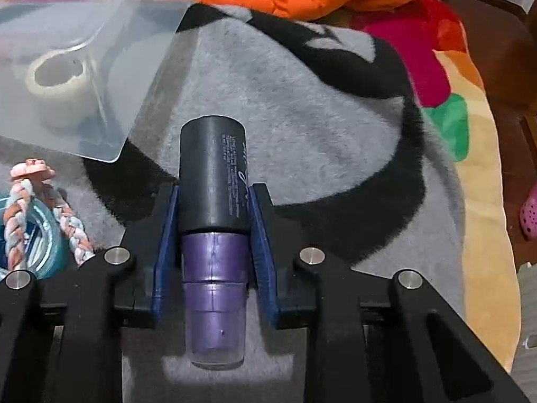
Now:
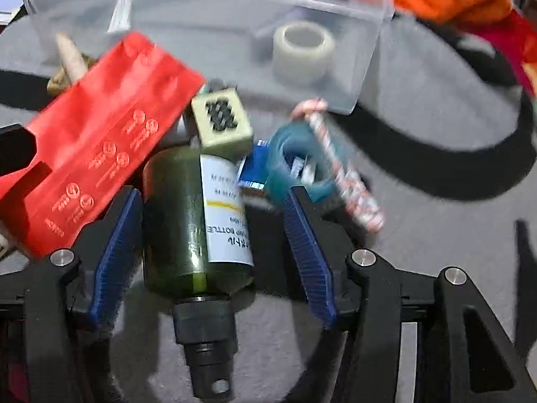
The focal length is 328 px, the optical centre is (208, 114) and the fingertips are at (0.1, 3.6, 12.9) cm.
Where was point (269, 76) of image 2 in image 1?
[36, 118]
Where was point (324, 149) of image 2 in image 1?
[7, 233]
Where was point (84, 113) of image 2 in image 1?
out of view
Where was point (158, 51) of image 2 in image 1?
out of view
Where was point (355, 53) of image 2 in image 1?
[99, 88]
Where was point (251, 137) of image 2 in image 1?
out of view
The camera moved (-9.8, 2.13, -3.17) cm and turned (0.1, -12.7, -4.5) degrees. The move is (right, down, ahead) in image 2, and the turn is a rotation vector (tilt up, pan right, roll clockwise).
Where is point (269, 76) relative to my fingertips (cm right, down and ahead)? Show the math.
Same point in image 1: (36, 118)
Lens distortion: too large to triangulate
Depth by eye ≈ 19.4 cm
Right of the camera = (x - centre x) * depth / focal length = (269 - 208) * 19.4 / 328 = 3.6 cm
Down from the camera = (y - centre y) * depth / focal length = (76 - 114) * 19.4 / 328 = -2.2 cm
Offset = (right, down, depth) - fingertips = (3.6, -2.2, 19.4) - (0.1, 3.6, 12.9) = (3.5, -5.8, 6.5) cm
Would the fingertips close on that exact spot? no
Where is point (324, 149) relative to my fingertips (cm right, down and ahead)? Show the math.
Same point in image 1: (7, 233)
Lens distortion: too large to triangulate
Depth by eye ≈ 13.3 cm
Right of the camera ≈ 4.9 cm
Down from the camera ≈ 1.5 cm
Offset = (right, down, depth) - fingertips = (4.9, 1.5, 13.3) - (0.1, 3.6, 12.9) = (4.8, -2.1, 0.4) cm
Would the fingertips close on that exact spot? no
